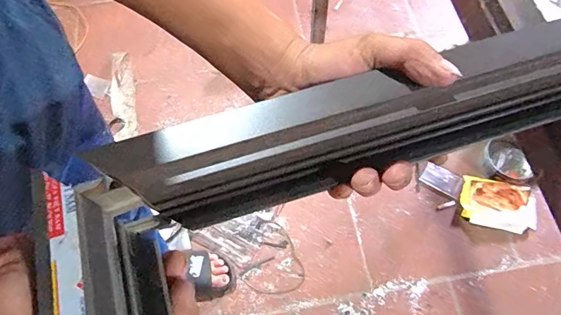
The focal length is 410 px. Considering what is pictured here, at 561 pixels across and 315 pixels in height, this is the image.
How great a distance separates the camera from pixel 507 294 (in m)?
1.06

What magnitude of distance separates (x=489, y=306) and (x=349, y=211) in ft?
1.40

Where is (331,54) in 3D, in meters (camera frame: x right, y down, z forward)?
(0.035, -0.071, 0.281)

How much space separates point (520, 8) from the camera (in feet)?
1.21

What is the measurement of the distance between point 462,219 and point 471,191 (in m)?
0.09

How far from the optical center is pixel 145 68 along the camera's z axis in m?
1.41

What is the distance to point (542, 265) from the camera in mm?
1081

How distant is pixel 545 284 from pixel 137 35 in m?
1.44

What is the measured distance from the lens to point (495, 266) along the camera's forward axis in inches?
42.93

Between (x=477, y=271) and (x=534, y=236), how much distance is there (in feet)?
0.62

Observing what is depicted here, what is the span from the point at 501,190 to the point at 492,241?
0.485ft

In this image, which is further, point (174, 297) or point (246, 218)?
point (246, 218)

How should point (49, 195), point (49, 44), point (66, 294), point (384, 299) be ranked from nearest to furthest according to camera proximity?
point (66, 294)
point (49, 195)
point (49, 44)
point (384, 299)

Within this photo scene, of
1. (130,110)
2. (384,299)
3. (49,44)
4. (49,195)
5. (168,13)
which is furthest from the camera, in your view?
(130,110)

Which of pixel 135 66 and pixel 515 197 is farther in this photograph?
pixel 135 66

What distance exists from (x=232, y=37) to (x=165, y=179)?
0.369ft

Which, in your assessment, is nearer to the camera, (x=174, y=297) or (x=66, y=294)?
(x=66, y=294)

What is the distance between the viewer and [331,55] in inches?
11.06

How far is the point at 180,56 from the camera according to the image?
4.675 feet

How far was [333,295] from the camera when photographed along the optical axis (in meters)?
1.07

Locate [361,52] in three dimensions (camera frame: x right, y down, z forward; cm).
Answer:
(5.4, -7.0, 27.6)

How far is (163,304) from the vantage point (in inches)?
10.20

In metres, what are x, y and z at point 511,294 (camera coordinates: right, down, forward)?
(0.599, 0.356, 1.065)
